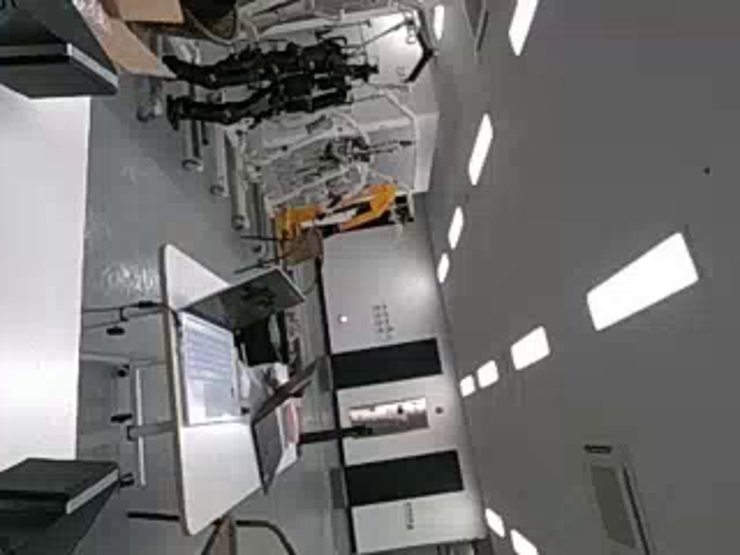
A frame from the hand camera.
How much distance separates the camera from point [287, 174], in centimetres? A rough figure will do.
Roughly 543 cm
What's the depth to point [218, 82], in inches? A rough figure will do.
Roughly 120 in
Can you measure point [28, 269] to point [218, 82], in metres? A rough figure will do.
Roughly 2.92 m
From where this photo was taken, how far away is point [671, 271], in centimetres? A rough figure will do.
Roughly 265 cm
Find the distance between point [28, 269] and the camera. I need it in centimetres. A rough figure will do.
Roughly 45 cm
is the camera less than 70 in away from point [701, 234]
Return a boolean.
False
